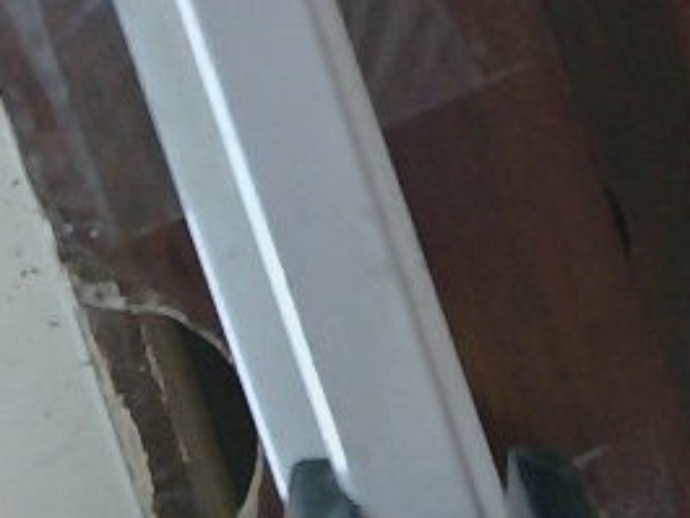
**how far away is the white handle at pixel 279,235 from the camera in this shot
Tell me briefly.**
Around 14.5 cm.

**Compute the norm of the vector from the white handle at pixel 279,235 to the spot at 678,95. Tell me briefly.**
Roughly 13.8 cm in a straight line.

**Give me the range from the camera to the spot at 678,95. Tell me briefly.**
The depth is 25.5 cm.

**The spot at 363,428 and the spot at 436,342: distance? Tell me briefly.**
I get 1.4 cm.

